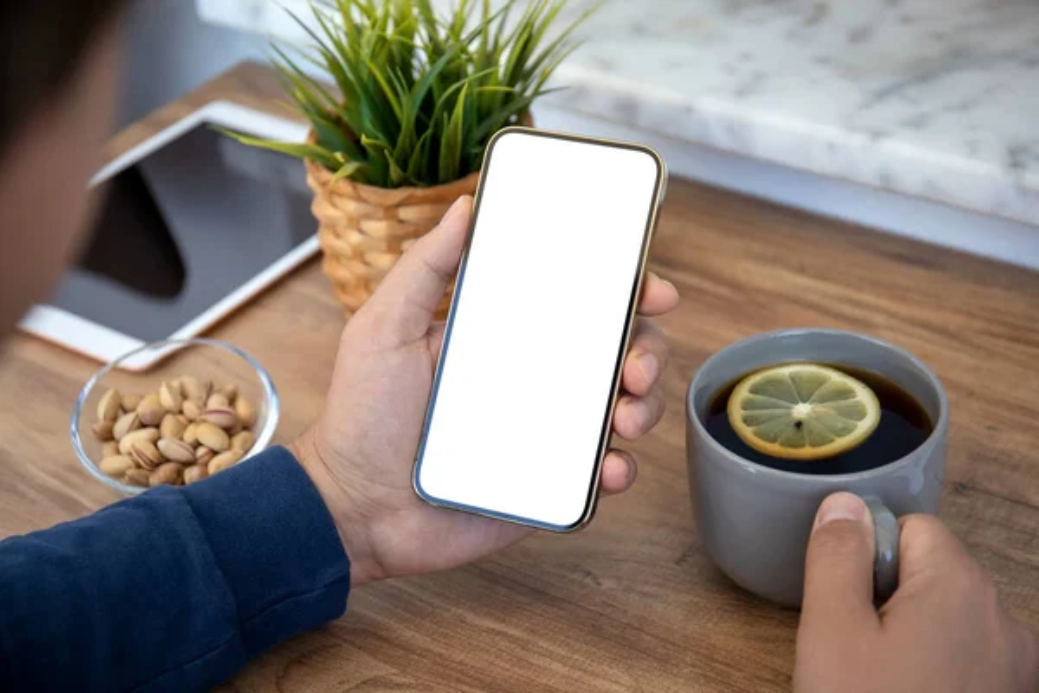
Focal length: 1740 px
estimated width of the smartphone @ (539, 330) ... 6.8 cm
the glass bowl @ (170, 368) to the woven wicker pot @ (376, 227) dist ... 12.5 cm
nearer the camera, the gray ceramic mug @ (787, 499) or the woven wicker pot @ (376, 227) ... the gray ceramic mug
